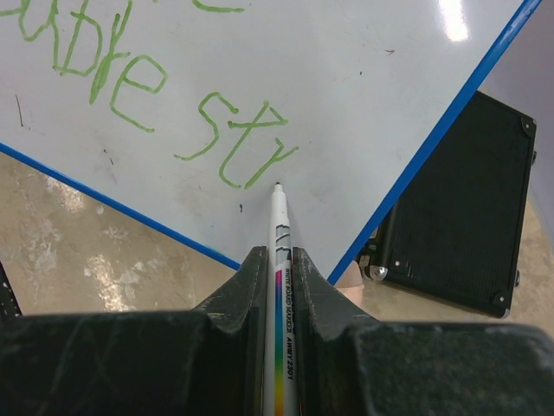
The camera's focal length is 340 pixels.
Input: What distance separates the white marker @ (279, 251) from the camera? Give it in inches.
Output: 5.2 inches
Input: I need to know: is the spot at (204, 90) over 3 inches from the camera?
Output: Yes
Input: From the viewpoint of this shot, is the spot at (207, 254) under 10 inches away?
Output: Yes
Input: Checking: how far is the spot at (363, 208) from my camera right now? Give it in inches.
Output: 7.4 inches
Input: Quick check: how far is the white marker @ (279, 251) from the spot at (389, 285)? Give it in inches.
Output: 13.2 inches
Input: How much distance separates the camera from the spot at (313, 57)? Give it in inches.
Output: 6.3 inches
Input: depth of the spot at (34, 199)
Give it in inches.
Output: 14.5 inches
